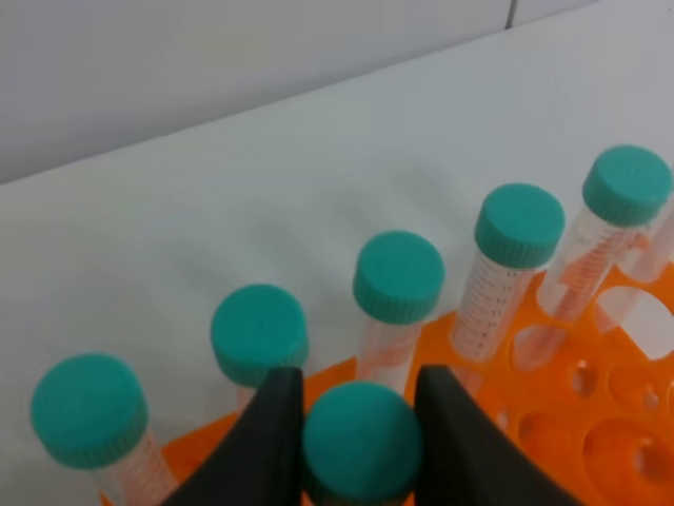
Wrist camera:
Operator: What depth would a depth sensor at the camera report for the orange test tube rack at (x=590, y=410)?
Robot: 205mm
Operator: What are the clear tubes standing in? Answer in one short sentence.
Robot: The clear tubes are standing in an orange rack.
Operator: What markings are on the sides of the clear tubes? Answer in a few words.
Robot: Fine graduation lines
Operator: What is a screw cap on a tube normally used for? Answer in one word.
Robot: Sealing
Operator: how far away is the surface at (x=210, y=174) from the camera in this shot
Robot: 310mm
